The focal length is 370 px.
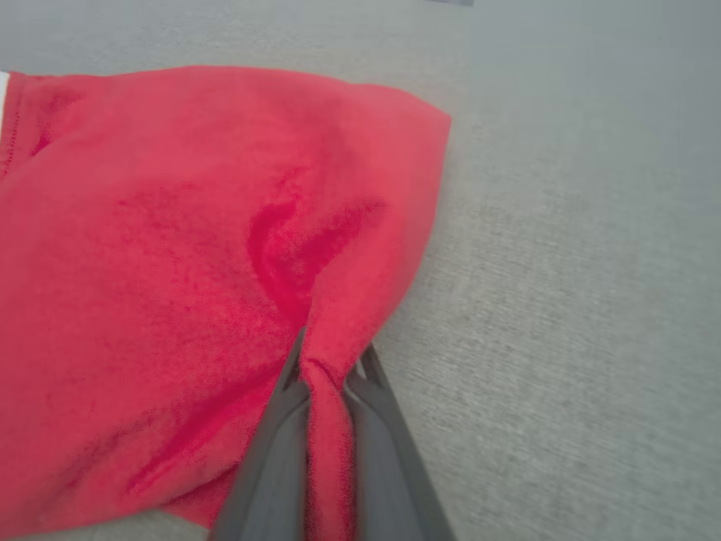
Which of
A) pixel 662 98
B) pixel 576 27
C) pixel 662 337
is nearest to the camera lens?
pixel 662 337

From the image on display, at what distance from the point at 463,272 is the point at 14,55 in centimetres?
34.1

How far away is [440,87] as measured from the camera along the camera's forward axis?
0.201 metres

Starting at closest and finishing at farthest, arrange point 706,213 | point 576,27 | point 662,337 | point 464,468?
point 464,468 → point 662,337 → point 706,213 → point 576,27

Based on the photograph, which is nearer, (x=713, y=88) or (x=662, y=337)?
(x=662, y=337)

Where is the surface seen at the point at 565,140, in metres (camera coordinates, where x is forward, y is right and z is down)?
(0.178, 0.091, -0.058)

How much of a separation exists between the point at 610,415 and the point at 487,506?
45 mm

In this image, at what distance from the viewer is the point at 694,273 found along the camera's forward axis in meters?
0.138

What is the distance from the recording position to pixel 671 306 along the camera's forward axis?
0.129 m

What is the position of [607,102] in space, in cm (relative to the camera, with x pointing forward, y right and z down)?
(19.9, 12.2, -8.3)

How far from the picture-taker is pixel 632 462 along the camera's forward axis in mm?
103

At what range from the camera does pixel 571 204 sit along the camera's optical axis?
0.155 meters

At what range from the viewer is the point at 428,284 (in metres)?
0.132

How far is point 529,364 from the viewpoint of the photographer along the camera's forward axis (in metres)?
0.117

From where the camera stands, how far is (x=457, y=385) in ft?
0.373

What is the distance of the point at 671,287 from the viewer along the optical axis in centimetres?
13.4

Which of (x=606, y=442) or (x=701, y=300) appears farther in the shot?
(x=701, y=300)

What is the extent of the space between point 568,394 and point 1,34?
45.2cm

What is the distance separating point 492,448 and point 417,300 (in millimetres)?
50

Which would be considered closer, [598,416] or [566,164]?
[598,416]

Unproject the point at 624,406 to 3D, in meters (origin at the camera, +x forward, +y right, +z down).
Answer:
(0.111, 0.077, 0.040)

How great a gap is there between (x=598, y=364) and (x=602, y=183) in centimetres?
8.2

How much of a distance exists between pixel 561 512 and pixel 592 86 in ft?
0.671
